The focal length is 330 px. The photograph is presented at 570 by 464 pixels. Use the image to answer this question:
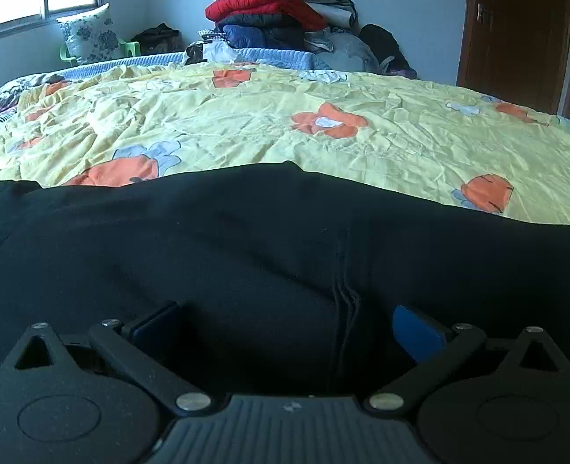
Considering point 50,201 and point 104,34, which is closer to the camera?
point 50,201

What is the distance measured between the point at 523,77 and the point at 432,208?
2.69m

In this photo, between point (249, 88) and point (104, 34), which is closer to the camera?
point (249, 88)

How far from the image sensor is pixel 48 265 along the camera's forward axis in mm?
145

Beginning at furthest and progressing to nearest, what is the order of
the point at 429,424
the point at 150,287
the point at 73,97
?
the point at 73,97 → the point at 150,287 → the point at 429,424

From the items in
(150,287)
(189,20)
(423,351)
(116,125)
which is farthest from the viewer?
(189,20)

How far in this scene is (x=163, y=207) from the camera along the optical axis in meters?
0.20

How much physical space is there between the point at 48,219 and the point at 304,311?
6.52 inches

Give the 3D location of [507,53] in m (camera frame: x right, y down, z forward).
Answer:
(1.675, -1.353, 1.813)

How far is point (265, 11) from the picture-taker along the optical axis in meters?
1.51

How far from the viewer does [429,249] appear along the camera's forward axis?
0.564 ft

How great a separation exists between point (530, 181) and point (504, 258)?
0.18m

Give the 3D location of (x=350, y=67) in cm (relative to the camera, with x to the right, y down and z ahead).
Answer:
(37.4, -95.7, 173.8)

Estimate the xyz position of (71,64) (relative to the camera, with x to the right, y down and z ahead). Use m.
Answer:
(-1.361, -1.056, 1.581)

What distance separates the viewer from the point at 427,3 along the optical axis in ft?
5.96

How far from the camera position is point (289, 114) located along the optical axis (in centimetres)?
39.8

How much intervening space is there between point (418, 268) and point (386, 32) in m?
2.40

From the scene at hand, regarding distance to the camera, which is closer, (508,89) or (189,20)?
(508,89)

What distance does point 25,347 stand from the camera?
68 mm

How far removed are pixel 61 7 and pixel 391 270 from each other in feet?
8.74

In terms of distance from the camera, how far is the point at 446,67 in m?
2.04

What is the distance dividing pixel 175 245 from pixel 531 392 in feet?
0.55

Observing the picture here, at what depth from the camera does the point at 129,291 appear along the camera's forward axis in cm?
14.3
